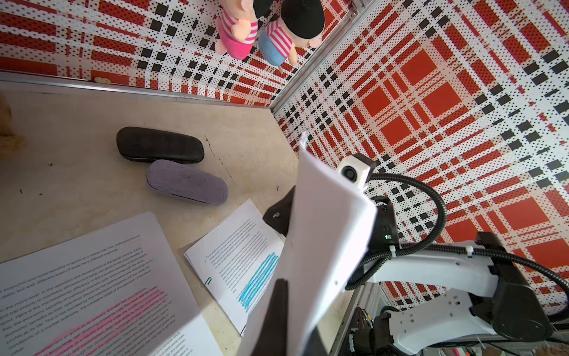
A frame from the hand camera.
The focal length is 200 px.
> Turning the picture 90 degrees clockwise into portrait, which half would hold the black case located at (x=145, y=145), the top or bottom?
Top.
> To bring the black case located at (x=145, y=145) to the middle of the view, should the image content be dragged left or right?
Right.
